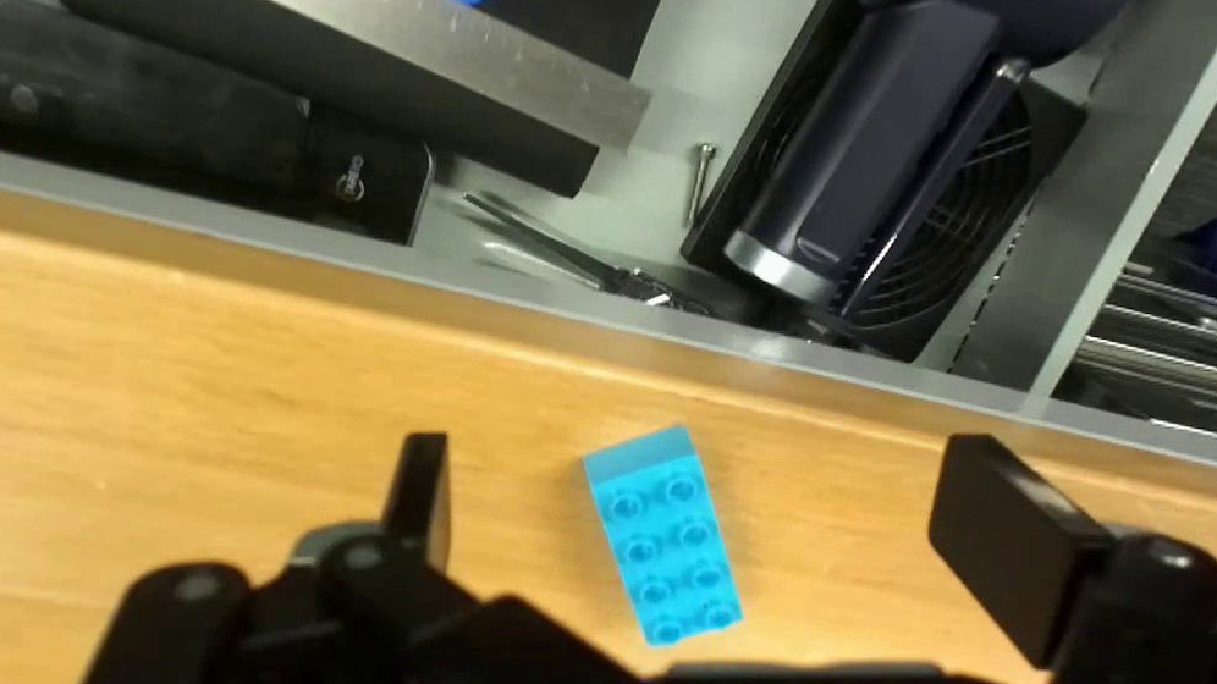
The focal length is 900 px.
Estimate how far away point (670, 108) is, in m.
0.38
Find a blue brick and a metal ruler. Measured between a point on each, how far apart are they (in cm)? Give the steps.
Blue brick: pixel (665, 538), depth: about 27.6 cm
Metal ruler: pixel (482, 56), depth: about 33.5 cm
Difference across the image: about 18.3 cm
Depth difference = 33.5 - 27.6 = 5.9 cm
Total distance = sqrt(difference across the image^2 + depth difference^2) = sqrt(18.3^2 + 5.9^2) = 19.2 cm
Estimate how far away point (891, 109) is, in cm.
32.6
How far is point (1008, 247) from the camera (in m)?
0.40
